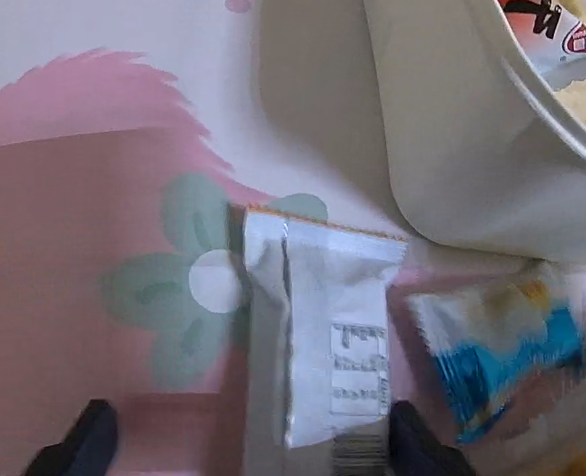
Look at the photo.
- The point at x=559, y=216 — depth? I need it in millimetres. Just the number.
= 95
- How do the point at x=108, y=163 and the point at x=254, y=370 compare, which is closer to the camera?
= point at x=254, y=370
- how far between the point at x=559, y=216 and the point at x=564, y=303
I need it in millimetres. Just the number.
= 55
